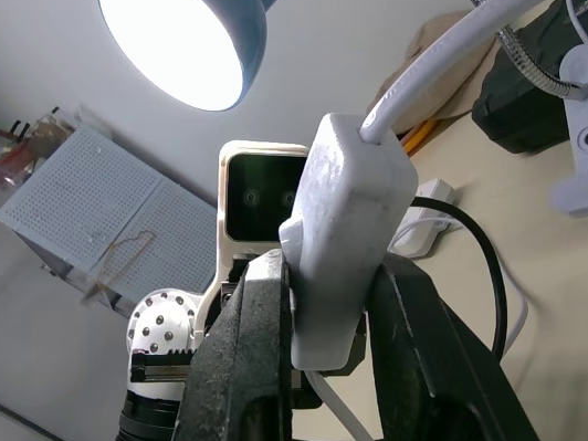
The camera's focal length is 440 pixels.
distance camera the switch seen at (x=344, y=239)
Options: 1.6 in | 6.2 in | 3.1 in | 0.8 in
3.1 in
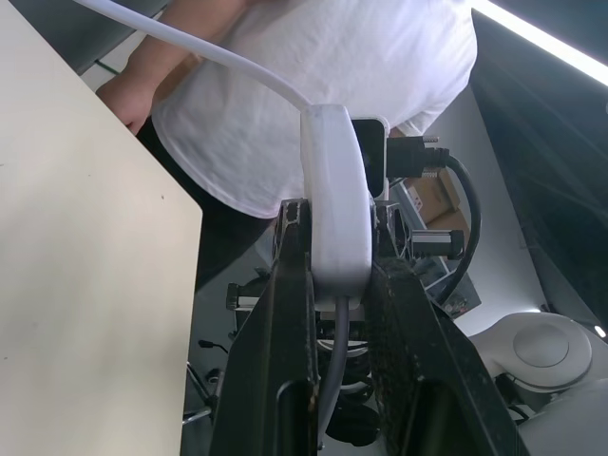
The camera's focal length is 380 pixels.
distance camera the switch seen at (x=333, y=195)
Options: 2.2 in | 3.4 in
3.4 in
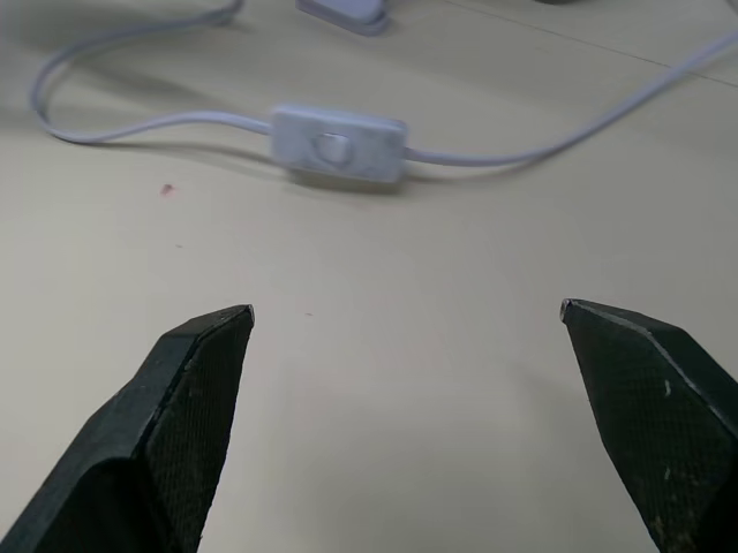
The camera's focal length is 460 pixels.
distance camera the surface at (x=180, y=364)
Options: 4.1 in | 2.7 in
2.7 in
